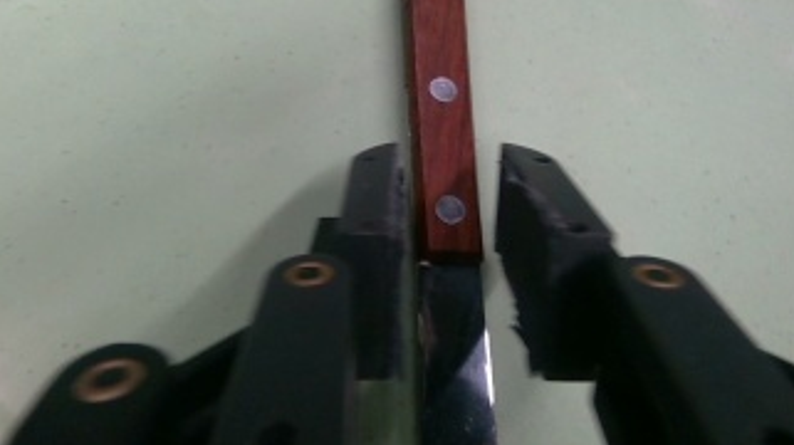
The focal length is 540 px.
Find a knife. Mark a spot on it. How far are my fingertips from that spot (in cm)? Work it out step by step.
Where the fingertips would meet: at (449, 191), depth: about 11.4 cm
Knife: at (448, 236), depth: about 9.2 cm
Forward = object depth - fingertip depth = 9.2 - 11.4 = -2.2 cm
Right of the fingertips: about -0.2 cm
Down from the fingertips: about 0.6 cm
Distance = sqrt(forward^2 + right^2 + down^2) = sqrt((-2.2)^2 + (-0.2)^2 + 0.6^2) = 2.3 cm
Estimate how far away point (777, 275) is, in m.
0.124
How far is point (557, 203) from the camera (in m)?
0.078
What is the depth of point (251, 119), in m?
0.122
